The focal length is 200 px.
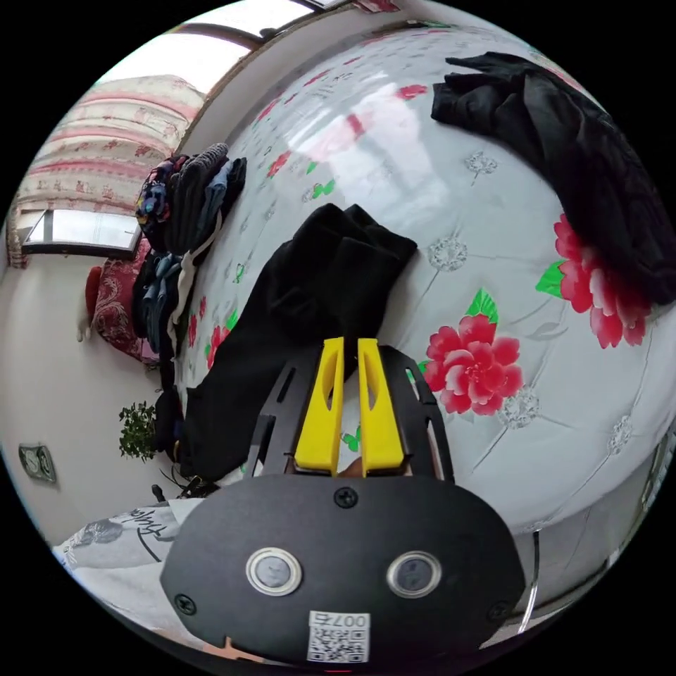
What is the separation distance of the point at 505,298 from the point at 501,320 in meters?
0.022

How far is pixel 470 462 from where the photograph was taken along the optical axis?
148 mm

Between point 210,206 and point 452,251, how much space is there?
2.625 ft

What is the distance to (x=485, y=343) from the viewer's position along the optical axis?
0.151 meters

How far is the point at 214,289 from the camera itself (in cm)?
55.9

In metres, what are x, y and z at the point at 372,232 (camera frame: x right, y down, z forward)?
(0.039, -0.129, 0.203)

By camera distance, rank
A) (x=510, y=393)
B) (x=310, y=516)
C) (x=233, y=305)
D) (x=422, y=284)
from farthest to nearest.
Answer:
(x=233, y=305), (x=422, y=284), (x=510, y=393), (x=310, y=516)

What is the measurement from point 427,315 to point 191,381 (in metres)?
0.946

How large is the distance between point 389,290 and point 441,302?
5.8cm

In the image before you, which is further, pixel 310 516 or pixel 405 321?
pixel 405 321

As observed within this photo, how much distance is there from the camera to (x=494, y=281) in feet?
0.476

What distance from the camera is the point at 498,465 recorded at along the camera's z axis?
130 millimetres

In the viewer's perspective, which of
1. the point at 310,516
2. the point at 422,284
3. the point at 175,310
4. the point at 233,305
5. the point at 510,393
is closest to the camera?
the point at 310,516

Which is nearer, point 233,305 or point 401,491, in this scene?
point 401,491

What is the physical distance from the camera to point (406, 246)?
0.627ft

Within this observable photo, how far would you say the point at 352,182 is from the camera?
24.4cm

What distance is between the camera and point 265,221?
0.384m

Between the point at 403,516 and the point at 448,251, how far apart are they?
216 millimetres

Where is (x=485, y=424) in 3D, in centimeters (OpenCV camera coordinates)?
(13.6, 7.2, 14.5)

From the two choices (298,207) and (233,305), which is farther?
(233,305)

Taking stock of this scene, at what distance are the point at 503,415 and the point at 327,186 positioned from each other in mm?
397

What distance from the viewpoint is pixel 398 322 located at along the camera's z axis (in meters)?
0.204

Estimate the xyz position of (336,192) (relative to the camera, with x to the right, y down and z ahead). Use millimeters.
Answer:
(-3, -246, 262)
